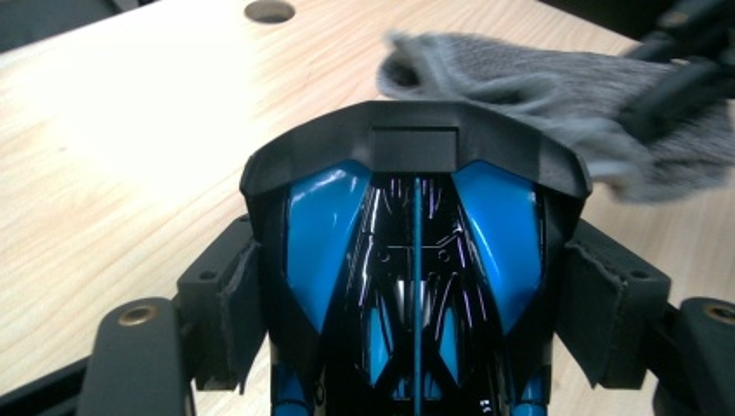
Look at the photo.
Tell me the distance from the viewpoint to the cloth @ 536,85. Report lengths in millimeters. 142 mm
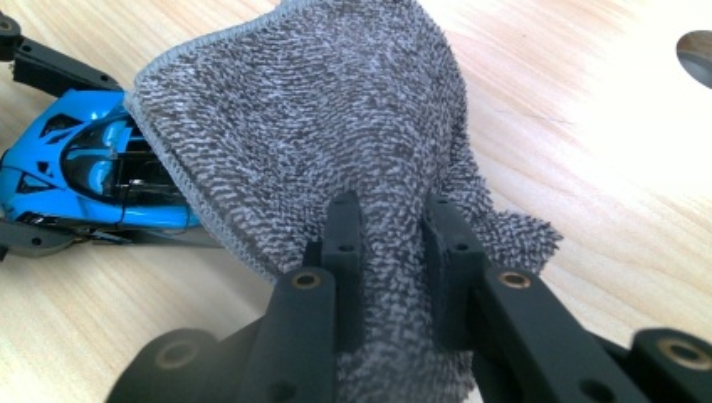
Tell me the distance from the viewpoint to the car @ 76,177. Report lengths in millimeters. 144 mm
